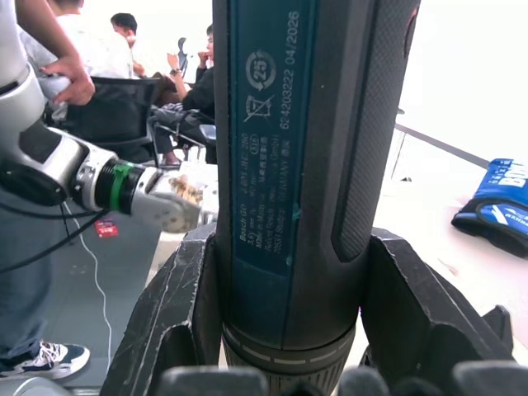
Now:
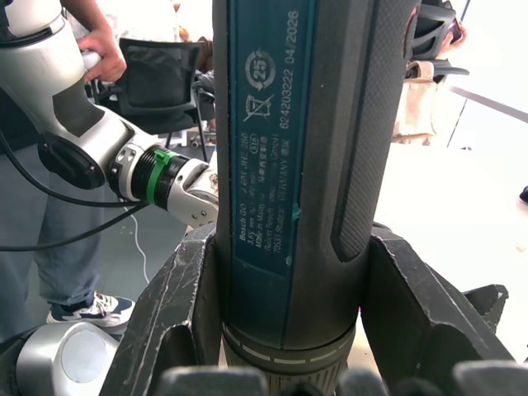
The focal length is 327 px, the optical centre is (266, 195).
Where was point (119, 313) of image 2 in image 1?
[69, 363]
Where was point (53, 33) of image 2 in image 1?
[19, 84]
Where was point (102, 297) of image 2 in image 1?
[50, 346]
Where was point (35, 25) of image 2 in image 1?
[6, 80]
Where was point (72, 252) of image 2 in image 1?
[17, 299]
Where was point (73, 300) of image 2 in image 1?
[15, 352]
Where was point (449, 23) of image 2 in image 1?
hidden
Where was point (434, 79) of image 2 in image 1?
hidden
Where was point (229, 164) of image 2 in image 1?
on the gripper
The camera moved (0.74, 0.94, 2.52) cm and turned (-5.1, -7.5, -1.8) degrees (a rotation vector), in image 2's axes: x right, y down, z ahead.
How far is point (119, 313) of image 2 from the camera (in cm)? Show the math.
Match in image 1: (69, 363)
Lens distortion: small
Corrected for the turn = (69, 363) rotated by (5.1, 7.5, 1.8) degrees = (125, 313)
Parallax in x = 125 - 119 = 6 px, too small to triangulate
Estimated depth ≈ 101.5 cm
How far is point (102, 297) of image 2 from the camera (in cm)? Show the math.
Match in image 1: (50, 346)
Lens distortion: small
Corrected for the turn = (50, 346) rotated by (5.1, 7.5, 1.8) degrees = (109, 297)
Parallax in x = 109 - 102 = 7 px, too small to triangulate
Estimated depth ≈ 101.5 cm
